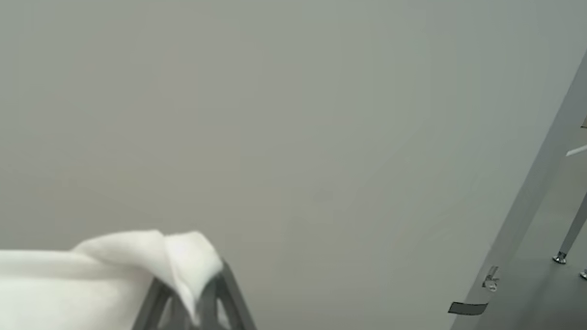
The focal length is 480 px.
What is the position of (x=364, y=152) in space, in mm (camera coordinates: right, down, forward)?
(78, -11, 577)

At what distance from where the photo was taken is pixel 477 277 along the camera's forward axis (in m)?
0.665

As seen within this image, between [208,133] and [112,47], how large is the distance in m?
0.143

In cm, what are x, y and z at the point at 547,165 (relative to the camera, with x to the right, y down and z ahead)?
(27.3, 0.4, 59.5)

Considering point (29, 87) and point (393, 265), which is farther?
point (393, 265)

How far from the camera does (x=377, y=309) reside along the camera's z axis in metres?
0.687

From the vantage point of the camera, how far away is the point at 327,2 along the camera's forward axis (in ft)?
1.636

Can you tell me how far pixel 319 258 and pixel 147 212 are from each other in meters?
0.236

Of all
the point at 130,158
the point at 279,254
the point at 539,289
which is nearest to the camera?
the point at 130,158

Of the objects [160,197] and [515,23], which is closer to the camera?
[515,23]

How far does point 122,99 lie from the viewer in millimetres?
529

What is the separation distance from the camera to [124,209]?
0.596 meters

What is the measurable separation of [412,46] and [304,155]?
6.08 inches

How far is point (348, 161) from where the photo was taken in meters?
0.580

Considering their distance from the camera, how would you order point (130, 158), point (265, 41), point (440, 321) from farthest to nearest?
point (440, 321) → point (130, 158) → point (265, 41)

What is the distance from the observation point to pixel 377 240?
0.632 m

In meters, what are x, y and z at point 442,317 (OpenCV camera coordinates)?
(0.204, 0.214, 0.696)

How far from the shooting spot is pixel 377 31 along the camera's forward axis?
0.515 m

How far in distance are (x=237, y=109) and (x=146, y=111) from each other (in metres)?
0.105

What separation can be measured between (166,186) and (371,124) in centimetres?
25.0

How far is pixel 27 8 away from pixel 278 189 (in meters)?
0.351

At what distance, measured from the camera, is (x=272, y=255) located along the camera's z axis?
63.9 cm
